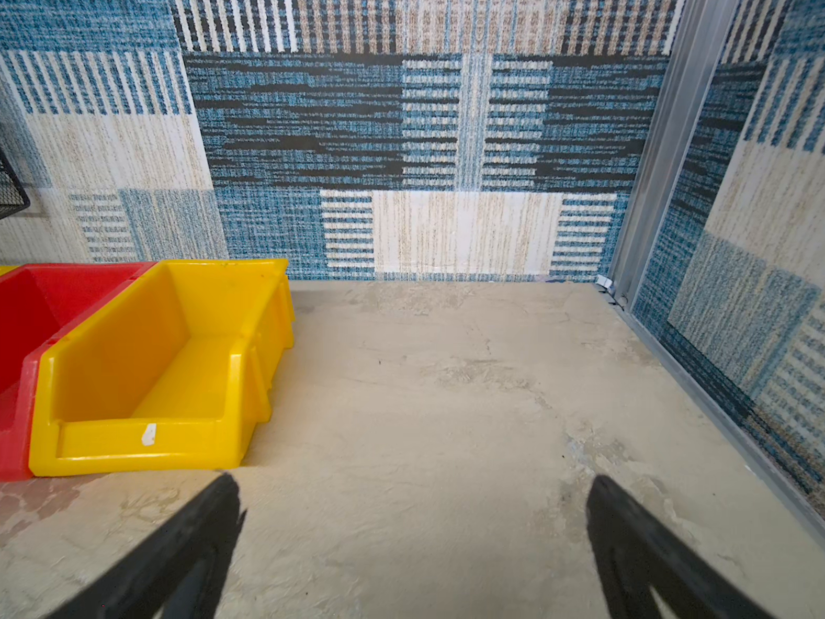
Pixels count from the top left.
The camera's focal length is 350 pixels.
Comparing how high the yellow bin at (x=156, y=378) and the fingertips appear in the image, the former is higher.
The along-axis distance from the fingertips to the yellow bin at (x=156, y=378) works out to 18.3 cm.
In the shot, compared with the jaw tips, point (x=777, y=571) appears lower.
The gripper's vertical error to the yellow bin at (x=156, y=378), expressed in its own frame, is 10.5 cm down.
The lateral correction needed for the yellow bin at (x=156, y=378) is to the left.
